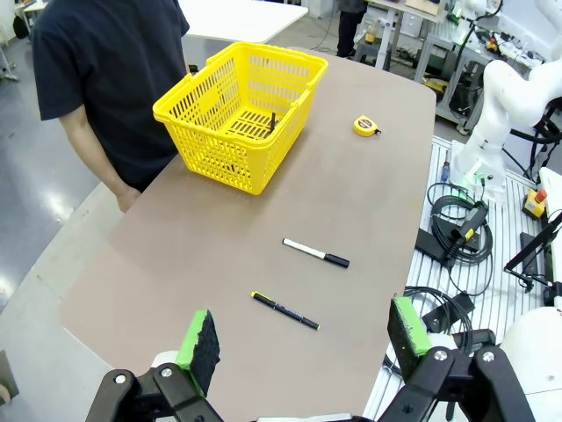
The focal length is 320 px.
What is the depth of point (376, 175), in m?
0.743
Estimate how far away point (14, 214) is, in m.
1.687
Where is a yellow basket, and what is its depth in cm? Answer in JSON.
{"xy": [215, 114], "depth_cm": 75.8}
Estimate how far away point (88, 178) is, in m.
1.898
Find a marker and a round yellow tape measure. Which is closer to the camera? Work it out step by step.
Marker: pixel (256, 294), depth ≈ 55.3 cm
Round yellow tape measure: pixel (363, 127), depth ≈ 82.1 cm
Depths: 55.3 < 82.1
Closer: marker
